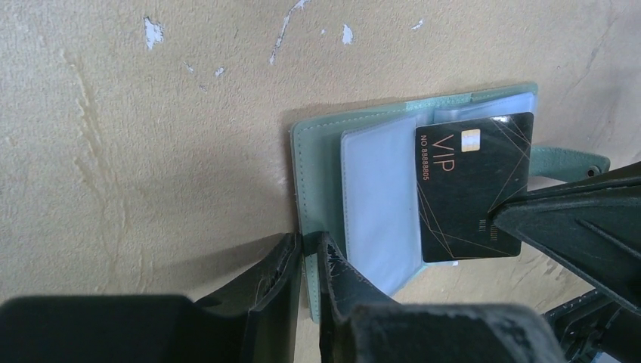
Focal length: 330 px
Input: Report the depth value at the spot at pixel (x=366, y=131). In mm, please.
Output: The spot at pixel (x=366, y=131) sits about 144 mm away.
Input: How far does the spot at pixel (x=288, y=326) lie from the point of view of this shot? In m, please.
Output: It's roughly 0.101 m from the lens.
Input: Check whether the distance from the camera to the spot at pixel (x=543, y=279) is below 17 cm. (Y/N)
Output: N
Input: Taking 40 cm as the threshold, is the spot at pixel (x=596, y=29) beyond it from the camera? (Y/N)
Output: N
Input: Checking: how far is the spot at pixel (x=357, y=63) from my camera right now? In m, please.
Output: That's 0.137 m.
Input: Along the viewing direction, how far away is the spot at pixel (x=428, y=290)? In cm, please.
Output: Its depth is about 21.6 cm.
